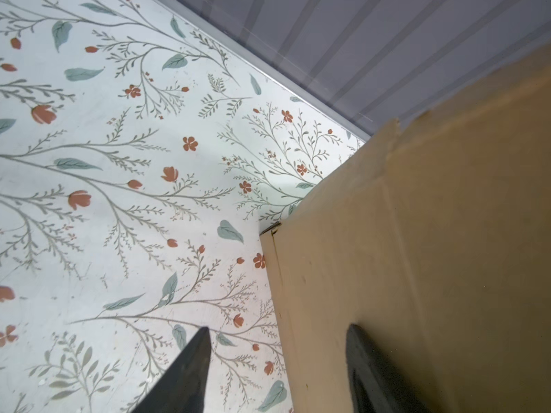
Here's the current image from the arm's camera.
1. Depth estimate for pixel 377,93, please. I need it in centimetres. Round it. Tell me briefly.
The depth of pixel 377,93 is 37 cm.
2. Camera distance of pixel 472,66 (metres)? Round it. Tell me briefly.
The z-distance from the camera to pixel 472,66 is 0.31 m.
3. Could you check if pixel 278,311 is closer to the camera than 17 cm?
no
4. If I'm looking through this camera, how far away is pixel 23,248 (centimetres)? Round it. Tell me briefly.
Pixel 23,248 lies at roughly 17 cm from the camera.
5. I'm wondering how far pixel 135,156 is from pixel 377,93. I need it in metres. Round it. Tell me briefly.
Measured point to point, pixel 377,93 and pixel 135,156 are 0.36 m apart.
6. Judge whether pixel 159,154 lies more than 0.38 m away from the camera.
no
